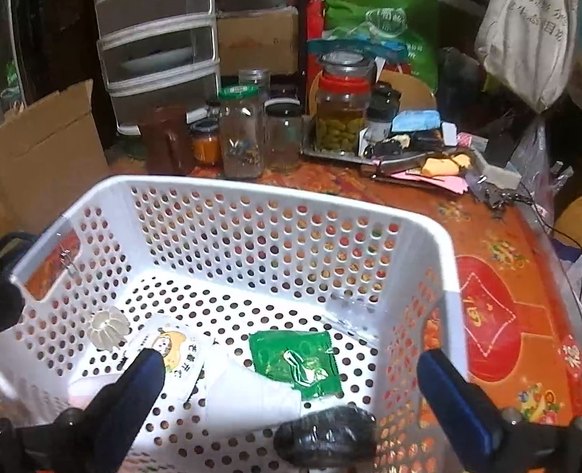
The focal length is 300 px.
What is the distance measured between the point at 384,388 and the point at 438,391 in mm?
135

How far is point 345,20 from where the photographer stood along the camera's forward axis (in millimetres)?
773

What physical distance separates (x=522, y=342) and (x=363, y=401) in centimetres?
20.5

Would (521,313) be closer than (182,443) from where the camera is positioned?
No

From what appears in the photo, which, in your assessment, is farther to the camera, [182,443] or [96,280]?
[96,280]

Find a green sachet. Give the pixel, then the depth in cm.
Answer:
(295, 363), 22.6 cm

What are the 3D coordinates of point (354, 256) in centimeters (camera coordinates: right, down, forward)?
(5.1, 1.6, 23.7)

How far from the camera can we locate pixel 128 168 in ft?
1.726

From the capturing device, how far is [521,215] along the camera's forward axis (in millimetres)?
427

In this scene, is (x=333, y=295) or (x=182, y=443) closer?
(x=182, y=443)

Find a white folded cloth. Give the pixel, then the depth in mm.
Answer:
[246,390], 215 mm

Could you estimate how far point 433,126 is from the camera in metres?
0.466

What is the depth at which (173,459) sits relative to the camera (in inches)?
6.60

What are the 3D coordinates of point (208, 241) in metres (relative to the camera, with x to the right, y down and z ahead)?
(-0.077, 0.004, 0.273)

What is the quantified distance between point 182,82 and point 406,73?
68.3 centimetres

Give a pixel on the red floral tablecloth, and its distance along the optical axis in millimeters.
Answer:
[491,319], 273 millimeters

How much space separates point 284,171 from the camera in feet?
1.609

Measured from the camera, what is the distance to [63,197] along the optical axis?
416mm

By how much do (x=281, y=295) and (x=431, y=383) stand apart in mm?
203

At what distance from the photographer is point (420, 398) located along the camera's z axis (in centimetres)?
13.6
